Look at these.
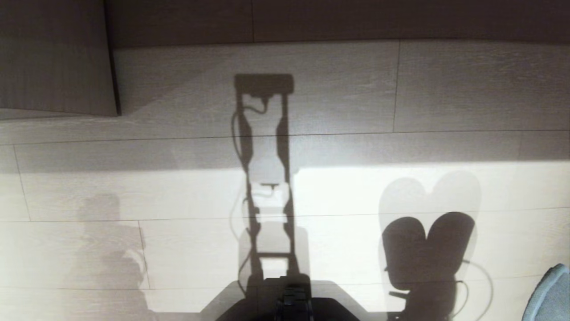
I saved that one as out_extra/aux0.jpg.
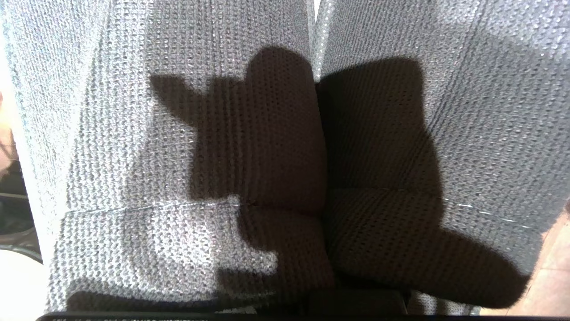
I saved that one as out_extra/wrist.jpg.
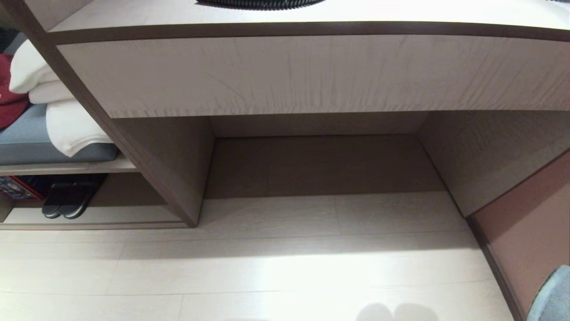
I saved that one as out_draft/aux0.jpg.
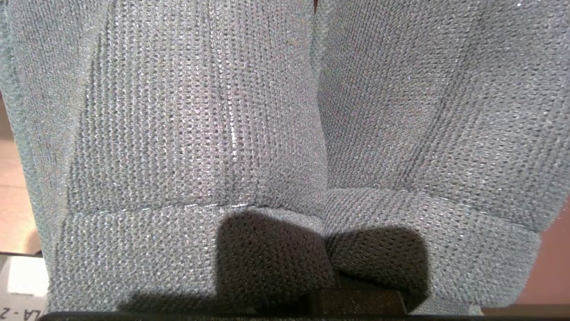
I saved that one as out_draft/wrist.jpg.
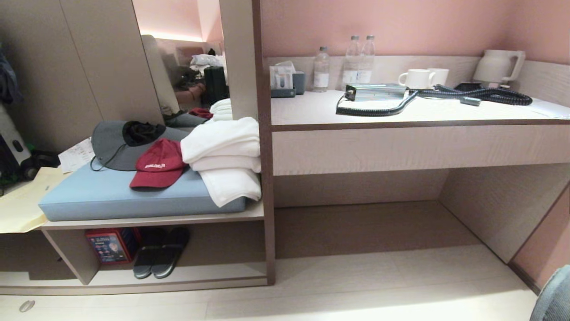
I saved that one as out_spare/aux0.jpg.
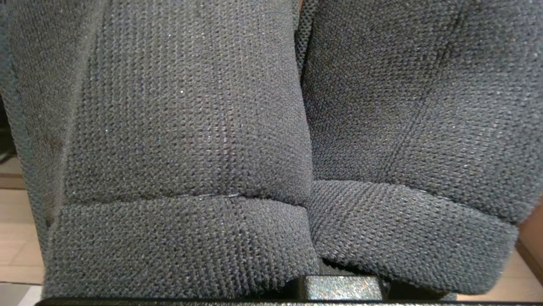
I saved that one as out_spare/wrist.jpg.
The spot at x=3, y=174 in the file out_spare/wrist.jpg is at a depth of eighty-four centimetres.
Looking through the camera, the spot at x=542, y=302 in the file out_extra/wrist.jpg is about fifty-four centimetres away.
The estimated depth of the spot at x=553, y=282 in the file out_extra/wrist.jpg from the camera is fifty-two centimetres.
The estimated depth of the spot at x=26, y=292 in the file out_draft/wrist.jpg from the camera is thirty-seven centimetres.
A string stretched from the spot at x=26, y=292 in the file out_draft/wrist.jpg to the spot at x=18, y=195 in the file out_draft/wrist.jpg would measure forty-two centimetres.
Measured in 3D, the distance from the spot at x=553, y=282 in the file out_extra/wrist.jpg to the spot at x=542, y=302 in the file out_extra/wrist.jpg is five centimetres.
